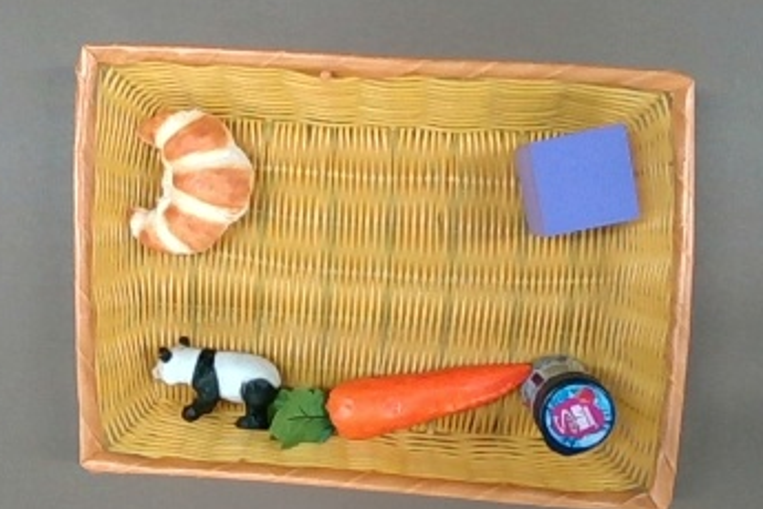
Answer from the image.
Hey, can you tell me if the basket near x=381, y=255 is wider than 20 centimetres? Return a boolean.
=> true
Moving the basket near x=381, y=255 toward the panda toy: is that a move to the left or to the right in this view?
=> left
To end up at the croissant, should the basket near x=381, y=255 be nudged left or right?
=> left
Toward the croissant, does the panda toy need to move up or down in the image?
=> up
